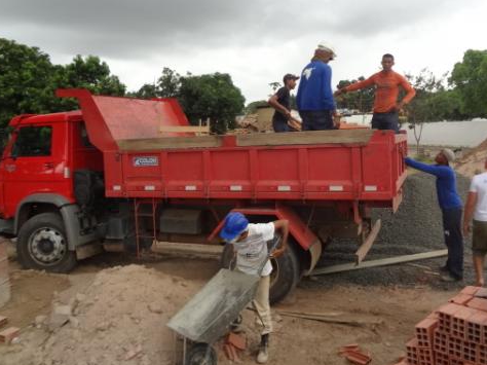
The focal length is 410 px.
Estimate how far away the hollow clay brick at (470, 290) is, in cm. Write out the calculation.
Endpoints: (459, 292), (480, 287)
True span ≈ 20.5 cm
Apparent span = √((480 - 459)² + (292 - 287)²) = 22 px
Distance from the camera = focal length · true span / apparent span = 410 · 20.5 / 22 = 382.0 cm
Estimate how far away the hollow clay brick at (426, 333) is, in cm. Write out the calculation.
Endpoints: (428, 316), (427, 347)
True span ≈ 23.8 cm
Apparent span = √((428 - 427)² + (347 - 316)²) = 31 px
Distance from the camera = focal length · true span / apparent span = 410 · 23.8 / 31 = 314.8 cm
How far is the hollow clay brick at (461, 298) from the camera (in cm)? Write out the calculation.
Endpoints: (448, 301), (473, 292)
True span ≈ 23.0 cm
Apparent span = √((473 - 448)² + (301 - 292)²) = 27 px
Distance from the camera = focal length · true span / apparent span = 410 · 23.0 / 27 = 349.3 cm
